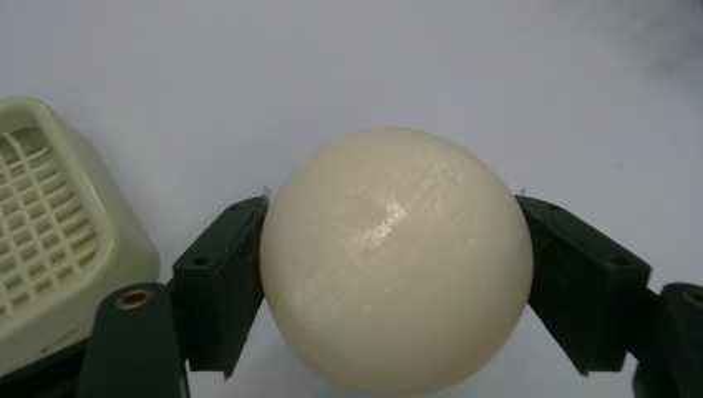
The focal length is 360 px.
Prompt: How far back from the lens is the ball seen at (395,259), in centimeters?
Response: 7cm

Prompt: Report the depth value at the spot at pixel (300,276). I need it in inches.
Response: 3in

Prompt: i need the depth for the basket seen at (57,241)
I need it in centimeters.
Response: 16cm

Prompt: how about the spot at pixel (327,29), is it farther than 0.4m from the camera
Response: no

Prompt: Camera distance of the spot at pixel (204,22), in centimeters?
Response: 26cm

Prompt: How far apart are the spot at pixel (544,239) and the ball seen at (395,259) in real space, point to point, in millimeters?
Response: 37mm

